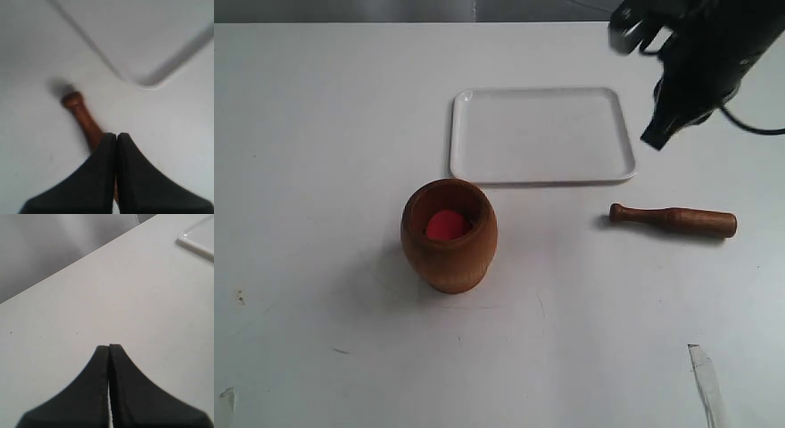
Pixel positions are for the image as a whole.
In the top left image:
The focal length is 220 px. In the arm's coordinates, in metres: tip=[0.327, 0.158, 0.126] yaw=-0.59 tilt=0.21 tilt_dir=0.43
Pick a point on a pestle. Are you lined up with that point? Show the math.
Pestle: pixel (82, 116)
Going straight down, the gripper lands at: (100, 108)
Error right in the image ≈ -0.020 m
Error up in the image ≈ -0.008 m
Image right, in the arm's axes = (cos(yaw), sin(yaw)) = (cos(-0.59), sin(-0.59)) = (0.831, -0.556)
Image up, in the arm's axes = (-sin(yaw), cos(yaw)) = (0.556, 0.831)
Move = error right × image right + error up × image up = -0.020 × (0.831, -0.556) + (-0.008) × (0.556, 0.831) = (-0.021, 0.004) m
Goal = tip + move = (0.327, 0.158) + (-0.021, 0.004) = (0.306, 0.162) m
Length of the move = √((-0.021)² + 0.004²) = 0.021 m
Lined up (within 0.02 m)? 0.021 ≥ 0.02, so no
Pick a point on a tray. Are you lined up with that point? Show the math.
Tray: pixel (150, 82)
Going straight down, the gripper lands at: (100, 108)
Error right in the image ≈ 0.056 m
Error up in the image ≈ 0.029 m
Image right, in the arm's axes = (cos(yaw), sin(yaw)) = (cos(-0.59), sin(-0.59)) = (0.831, -0.556)
Image up, in the arm's axes = (-sin(yaw), cos(yaw)) = (0.556, 0.831)
Move = error right × image right + error up × image up = 0.056 × (0.831, -0.556) + 0.029 × (0.556, 0.831) = (0.063, -0.007) m
Goal = tip + move = (0.327, 0.158) + (0.063, -0.007) = (0.390, 0.151) m
Length of the move = √(0.063² + (-0.007)²) = 0.063 m
Lined up (within 0.02 m)? 0.063 ≥ 0.02, so no
